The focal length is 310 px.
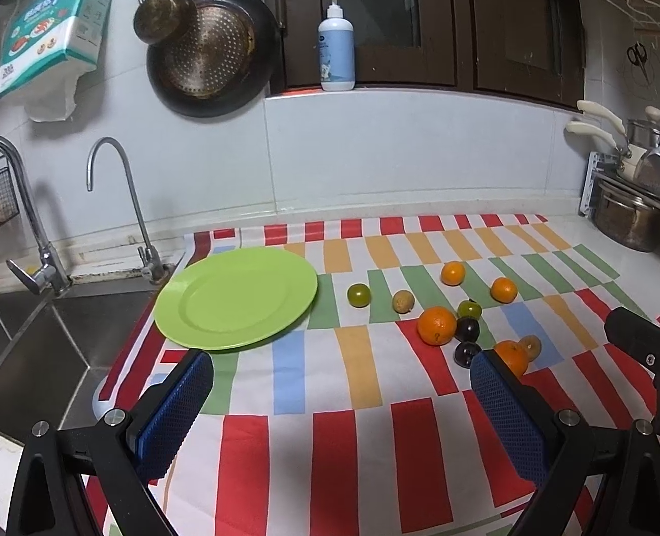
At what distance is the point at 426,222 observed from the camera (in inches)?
21.90

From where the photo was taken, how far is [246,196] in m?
0.537

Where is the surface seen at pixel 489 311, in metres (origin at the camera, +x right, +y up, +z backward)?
(0.194, -0.054, -0.343)

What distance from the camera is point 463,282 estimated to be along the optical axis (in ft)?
1.317

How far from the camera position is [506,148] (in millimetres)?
521

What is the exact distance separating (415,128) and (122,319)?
0.585 meters

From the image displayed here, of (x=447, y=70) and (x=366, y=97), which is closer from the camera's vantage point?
(x=366, y=97)

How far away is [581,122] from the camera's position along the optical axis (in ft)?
1.474

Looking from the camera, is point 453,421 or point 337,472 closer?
point 337,472

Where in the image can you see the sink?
(15, 350)

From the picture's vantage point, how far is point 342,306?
377 mm

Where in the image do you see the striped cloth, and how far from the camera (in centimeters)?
(330, 450), 21.8 centimeters

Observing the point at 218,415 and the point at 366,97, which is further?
the point at 366,97

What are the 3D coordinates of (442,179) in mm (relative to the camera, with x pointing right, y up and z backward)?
(212, 167, -550)

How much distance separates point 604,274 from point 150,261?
0.765 m

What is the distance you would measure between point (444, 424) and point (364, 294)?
7.13 inches

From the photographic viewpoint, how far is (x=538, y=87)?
0.508m

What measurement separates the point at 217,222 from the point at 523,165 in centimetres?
62.5

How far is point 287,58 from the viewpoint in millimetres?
473
